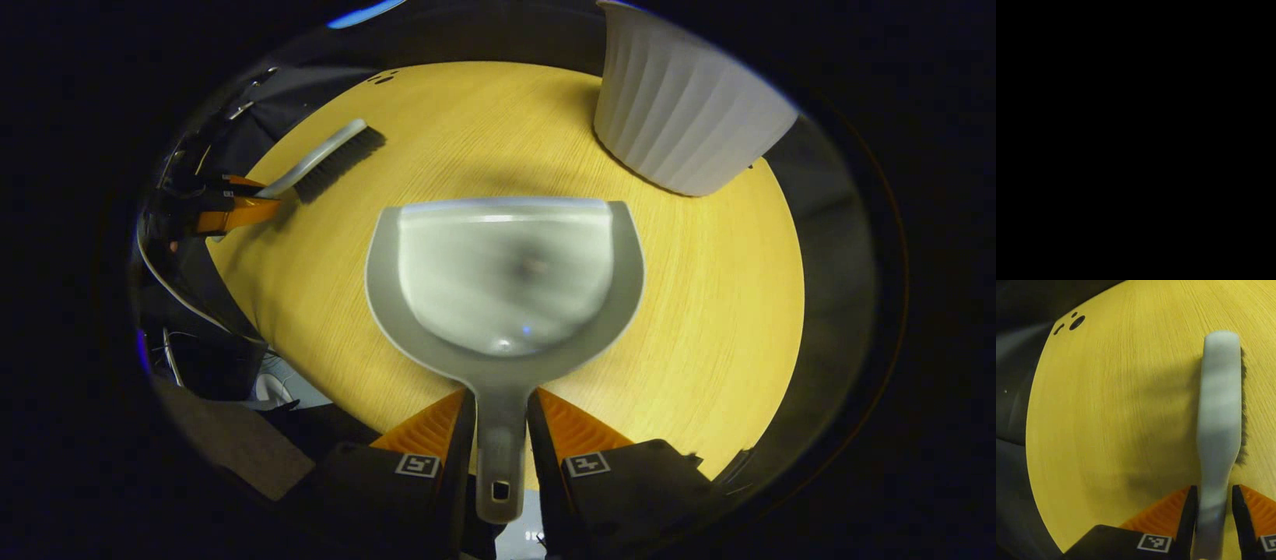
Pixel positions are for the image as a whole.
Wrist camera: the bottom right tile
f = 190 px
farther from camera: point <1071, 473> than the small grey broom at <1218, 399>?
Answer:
yes
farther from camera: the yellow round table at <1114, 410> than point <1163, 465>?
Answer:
yes
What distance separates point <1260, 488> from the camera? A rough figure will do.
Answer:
14 centimeters
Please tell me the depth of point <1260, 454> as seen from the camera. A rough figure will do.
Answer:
15 centimeters
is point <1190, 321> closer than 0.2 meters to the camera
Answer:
no
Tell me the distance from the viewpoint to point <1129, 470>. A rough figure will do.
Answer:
23 centimeters
